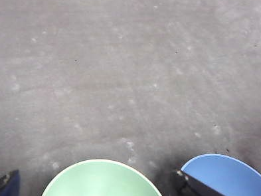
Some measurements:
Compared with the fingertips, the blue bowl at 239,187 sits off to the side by 20.2cm to the right.
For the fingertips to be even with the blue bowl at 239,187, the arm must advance 24.8cm.
